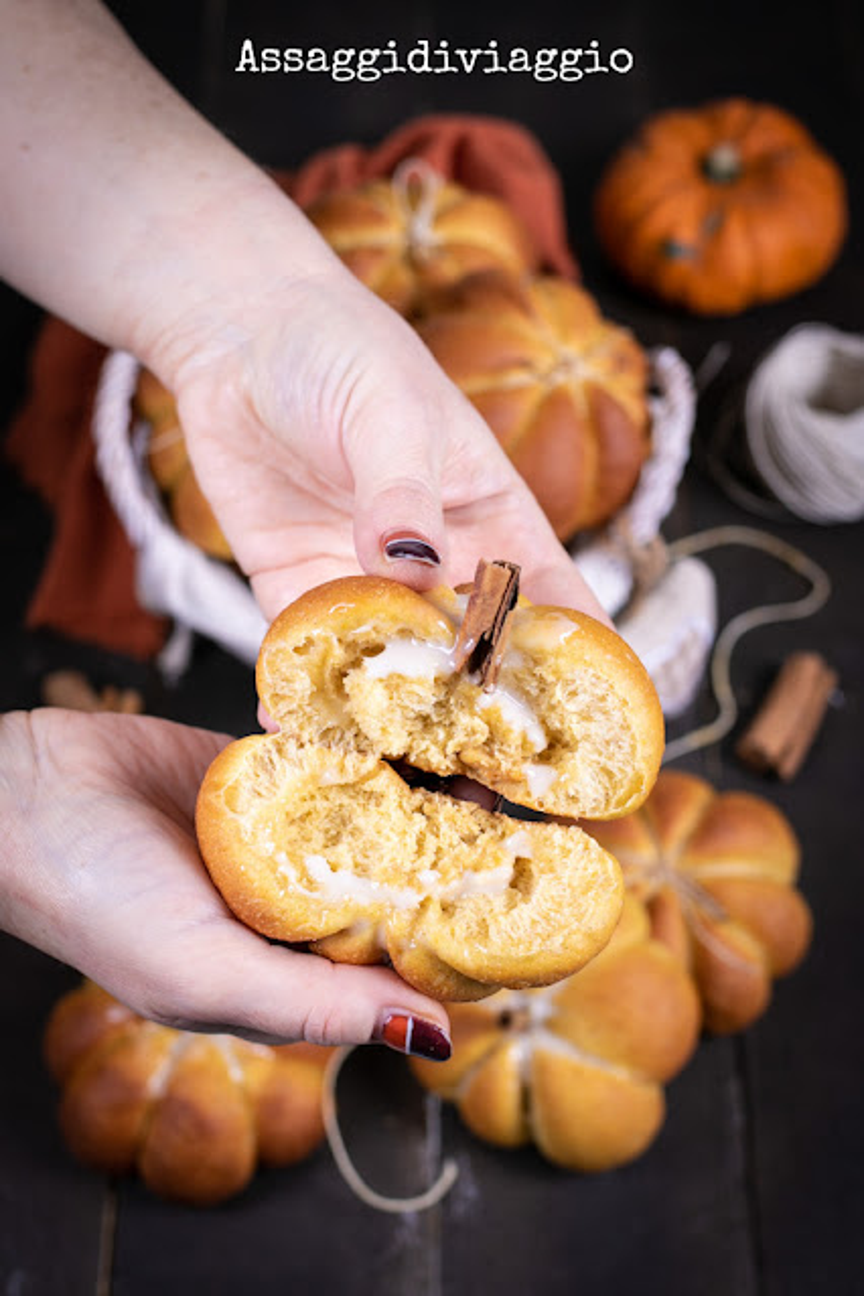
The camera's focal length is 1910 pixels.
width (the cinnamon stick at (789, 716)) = 0.02 metres
